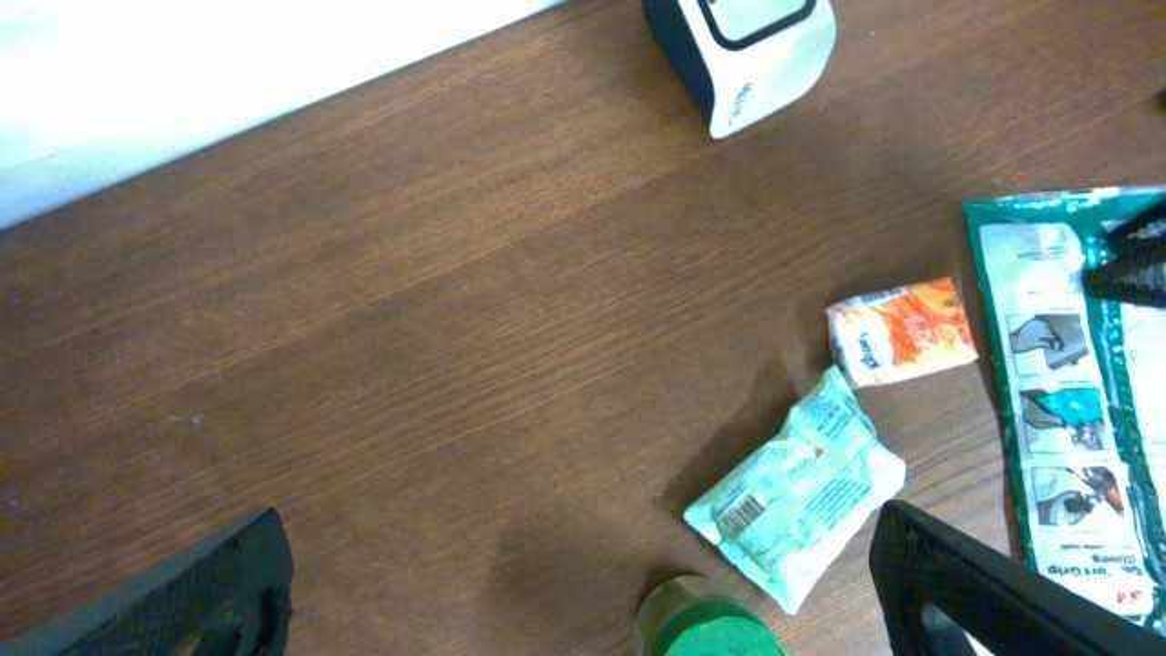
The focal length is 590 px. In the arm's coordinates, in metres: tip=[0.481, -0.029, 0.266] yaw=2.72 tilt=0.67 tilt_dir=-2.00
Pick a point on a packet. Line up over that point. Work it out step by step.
Packet: pixel (778, 516)
Spot straight below the gripper: (578, 479)
Error right in the picture ≈ 0.116 m
Error up in the picture ≈ -0.018 m
Picture right, in the arm's axes = (cos(yaw), sin(yaw)) = (cos(2.72), sin(2.72)) = (-0.912, 0.409)
Picture up, in the arm's axes = (-sin(yaw), cos(yaw)) = (-0.409, -0.912)
Move = error right × picture right + error up × picture up = 0.116 × (-0.912, 0.409) + (-0.018) × (-0.409, -0.912) = (-0.098, 0.064) m
Goal = tip + move = (0.481, -0.029) + (-0.098, 0.064) = (0.383, 0.035) m
Distance to move = √((-0.098)² + 0.064²) = 0.117 m
Lined up already (within 0.02 m)? 0.117 ≥ 0.02, so no
